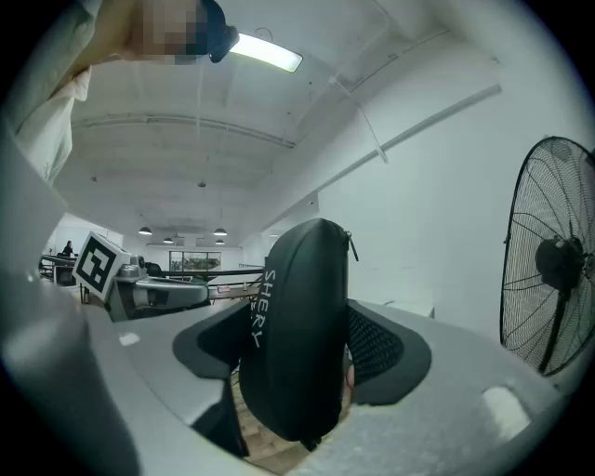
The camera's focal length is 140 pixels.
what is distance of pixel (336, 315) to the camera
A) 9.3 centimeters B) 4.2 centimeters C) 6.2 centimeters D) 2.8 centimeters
A
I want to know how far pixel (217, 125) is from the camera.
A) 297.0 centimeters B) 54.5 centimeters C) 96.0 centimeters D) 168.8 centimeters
D
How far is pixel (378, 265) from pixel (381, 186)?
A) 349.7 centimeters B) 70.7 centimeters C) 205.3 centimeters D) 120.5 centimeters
B
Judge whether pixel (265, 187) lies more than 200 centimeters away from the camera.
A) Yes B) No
A
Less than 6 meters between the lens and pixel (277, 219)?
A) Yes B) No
A
